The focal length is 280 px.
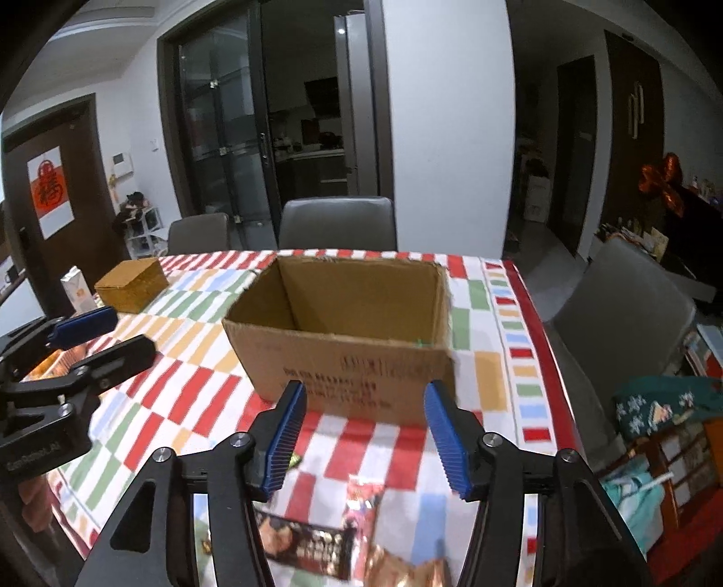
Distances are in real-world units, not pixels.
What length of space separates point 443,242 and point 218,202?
155.5 centimetres

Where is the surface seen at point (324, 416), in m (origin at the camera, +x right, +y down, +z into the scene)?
(-0.053, 0.137, 0.343)

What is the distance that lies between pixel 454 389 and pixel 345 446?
0.166m

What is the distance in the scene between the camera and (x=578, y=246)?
6.869 feet

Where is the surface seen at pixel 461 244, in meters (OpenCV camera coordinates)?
(0.516, -0.359, 1.418)

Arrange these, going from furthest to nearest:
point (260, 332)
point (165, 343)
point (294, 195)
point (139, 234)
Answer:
1. point (294, 195)
2. point (139, 234)
3. point (165, 343)
4. point (260, 332)

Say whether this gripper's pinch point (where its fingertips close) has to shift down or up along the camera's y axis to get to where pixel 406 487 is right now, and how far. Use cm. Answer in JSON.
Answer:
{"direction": "down", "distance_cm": 15.7}

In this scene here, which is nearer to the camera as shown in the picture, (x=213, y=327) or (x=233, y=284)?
(x=213, y=327)

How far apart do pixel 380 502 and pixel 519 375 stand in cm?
26.9

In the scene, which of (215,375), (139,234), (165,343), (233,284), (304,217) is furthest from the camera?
(139,234)

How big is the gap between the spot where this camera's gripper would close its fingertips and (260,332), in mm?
168

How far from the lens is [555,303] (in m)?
1.653

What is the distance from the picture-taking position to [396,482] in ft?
0.872

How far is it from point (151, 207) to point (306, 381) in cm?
229.0

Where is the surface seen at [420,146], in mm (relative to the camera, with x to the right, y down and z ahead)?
(264, -785, 1144)

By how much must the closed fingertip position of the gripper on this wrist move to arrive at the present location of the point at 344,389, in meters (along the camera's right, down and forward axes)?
(-0.024, 0.048, 0.162)

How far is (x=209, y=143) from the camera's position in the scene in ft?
4.653

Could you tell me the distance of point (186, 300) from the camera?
23.54 inches

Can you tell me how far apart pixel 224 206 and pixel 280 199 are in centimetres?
48.9

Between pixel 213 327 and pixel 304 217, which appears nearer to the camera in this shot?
pixel 213 327

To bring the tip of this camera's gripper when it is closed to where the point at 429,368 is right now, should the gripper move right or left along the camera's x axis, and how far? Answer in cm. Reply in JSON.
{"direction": "right", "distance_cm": 5.6}

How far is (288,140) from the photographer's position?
3261 mm

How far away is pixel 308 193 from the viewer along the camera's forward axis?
11.173 feet

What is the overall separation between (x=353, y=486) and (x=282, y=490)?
84mm

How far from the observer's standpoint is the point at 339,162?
3090 mm

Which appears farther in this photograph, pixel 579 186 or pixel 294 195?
pixel 294 195

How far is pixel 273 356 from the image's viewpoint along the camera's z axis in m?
0.282
